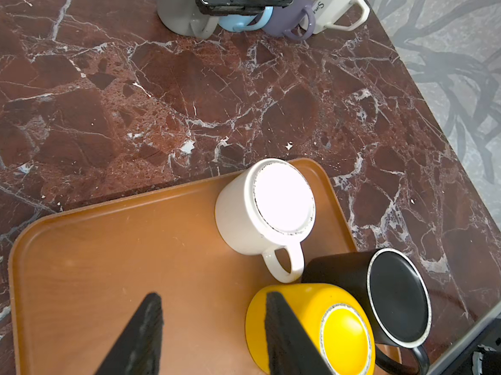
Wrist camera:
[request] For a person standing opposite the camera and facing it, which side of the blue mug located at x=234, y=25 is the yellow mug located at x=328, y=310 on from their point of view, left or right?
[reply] left
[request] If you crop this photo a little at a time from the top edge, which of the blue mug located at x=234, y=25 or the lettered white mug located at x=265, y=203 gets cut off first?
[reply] the blue mug
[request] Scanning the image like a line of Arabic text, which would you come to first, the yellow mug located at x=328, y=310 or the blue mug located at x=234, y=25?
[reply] the yellow mug
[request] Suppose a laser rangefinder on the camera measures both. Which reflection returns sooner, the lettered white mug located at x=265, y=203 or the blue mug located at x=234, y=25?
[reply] the lettered white mug
